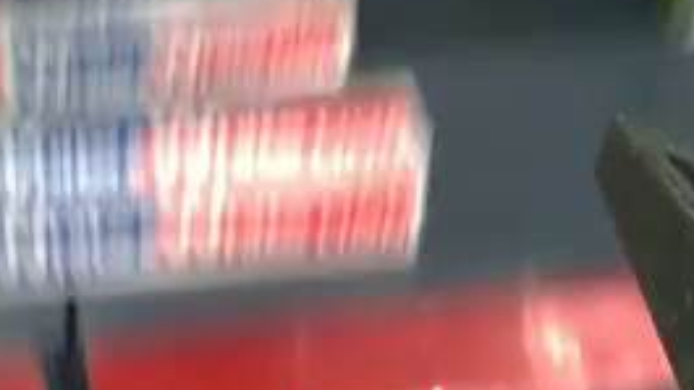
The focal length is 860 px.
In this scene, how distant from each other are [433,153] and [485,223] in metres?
0.049

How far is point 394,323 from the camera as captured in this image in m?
0.297

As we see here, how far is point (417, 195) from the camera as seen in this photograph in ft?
0.981

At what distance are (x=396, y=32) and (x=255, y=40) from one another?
0.091 metres

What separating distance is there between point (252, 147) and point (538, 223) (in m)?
0.113

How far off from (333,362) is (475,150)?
0.124 meters

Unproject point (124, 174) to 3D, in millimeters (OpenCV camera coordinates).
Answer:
(-74, -7, 279)

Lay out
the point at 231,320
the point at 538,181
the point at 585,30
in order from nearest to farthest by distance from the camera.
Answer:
1. the point at 231,320
2. the point at 538,181
3. the point at 585,30

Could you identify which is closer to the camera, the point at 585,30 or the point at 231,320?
the point at 231,320

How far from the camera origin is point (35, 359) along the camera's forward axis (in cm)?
27.2

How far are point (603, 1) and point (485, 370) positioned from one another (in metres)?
0.244

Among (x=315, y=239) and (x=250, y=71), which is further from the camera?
(x=250, y=71)

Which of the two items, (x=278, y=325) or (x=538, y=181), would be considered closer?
(x=278, y=325)

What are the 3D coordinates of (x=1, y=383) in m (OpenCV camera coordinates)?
(-0.114, 0.063, 0.268)

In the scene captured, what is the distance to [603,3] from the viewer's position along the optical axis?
466mm

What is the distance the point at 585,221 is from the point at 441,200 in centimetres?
5.2

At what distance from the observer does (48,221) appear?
27.4cm

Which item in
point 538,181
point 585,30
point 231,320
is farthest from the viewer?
point 585,30

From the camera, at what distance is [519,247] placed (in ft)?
1.060

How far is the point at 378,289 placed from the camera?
304 millimetres

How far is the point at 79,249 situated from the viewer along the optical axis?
0.282 meters

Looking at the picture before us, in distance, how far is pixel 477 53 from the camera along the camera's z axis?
1.416 feet

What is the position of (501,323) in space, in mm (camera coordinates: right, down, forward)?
(51, 44, 305)
